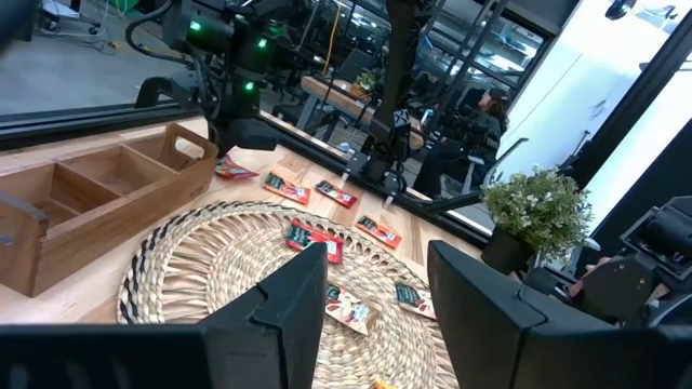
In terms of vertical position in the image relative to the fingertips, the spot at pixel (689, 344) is further down.
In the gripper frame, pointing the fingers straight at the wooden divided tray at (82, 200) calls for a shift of 25.5cm to the left and 5.5cm down.
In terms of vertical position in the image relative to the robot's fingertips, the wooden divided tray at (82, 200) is further up.
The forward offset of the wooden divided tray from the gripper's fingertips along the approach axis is 20.1cm.
